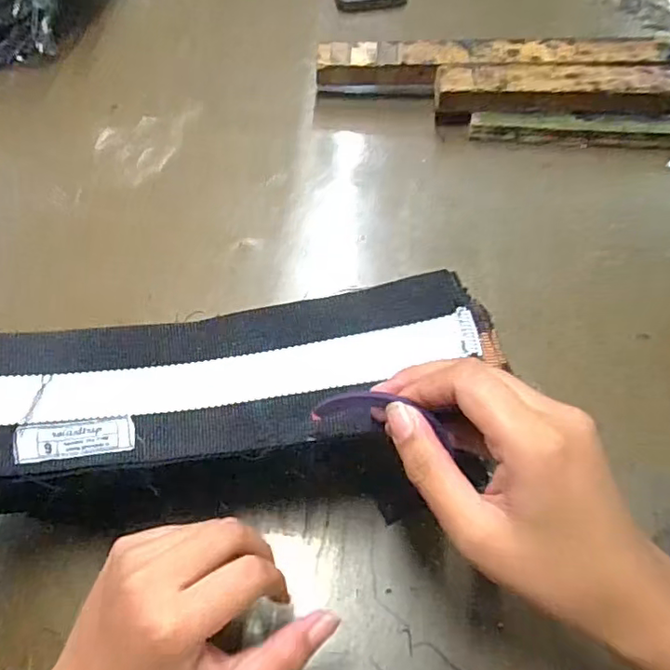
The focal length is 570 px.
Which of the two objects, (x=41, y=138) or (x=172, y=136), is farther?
(x=172, y=136)

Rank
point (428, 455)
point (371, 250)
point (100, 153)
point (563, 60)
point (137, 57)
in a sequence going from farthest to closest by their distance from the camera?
point (137, 57) > point (100, 153) > point (563, 60) > point (371, 250) > point (428, 455)

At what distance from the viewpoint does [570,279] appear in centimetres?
49.3

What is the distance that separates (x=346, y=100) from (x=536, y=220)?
0.227 metres

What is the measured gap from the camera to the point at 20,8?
576 millimetres

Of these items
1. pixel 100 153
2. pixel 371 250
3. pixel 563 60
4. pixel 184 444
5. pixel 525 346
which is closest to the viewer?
pixel 184 444

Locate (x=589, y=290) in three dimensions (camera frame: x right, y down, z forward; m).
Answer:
(0.202, -0.035, 0.487)

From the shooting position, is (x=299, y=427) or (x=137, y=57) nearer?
(x=299, y=427)

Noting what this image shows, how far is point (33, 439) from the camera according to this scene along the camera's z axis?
0.270m

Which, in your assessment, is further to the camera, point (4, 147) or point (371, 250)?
point (4, 147)

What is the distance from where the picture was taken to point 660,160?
0.558m

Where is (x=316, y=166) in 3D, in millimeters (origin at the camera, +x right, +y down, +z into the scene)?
(-19, -159, 544)

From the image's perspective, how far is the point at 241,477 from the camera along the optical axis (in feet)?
1.226

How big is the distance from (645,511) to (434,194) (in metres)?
0.308

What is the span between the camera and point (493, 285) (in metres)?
0.478

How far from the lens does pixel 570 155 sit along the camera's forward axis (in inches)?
22.14

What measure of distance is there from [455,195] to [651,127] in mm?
191

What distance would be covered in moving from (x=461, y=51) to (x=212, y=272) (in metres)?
0.326

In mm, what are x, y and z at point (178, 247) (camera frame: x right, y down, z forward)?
(-139, -77, 492)

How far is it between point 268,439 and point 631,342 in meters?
0.310

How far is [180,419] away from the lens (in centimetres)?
29.0

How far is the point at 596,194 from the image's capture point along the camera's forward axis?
54.2 centimetres
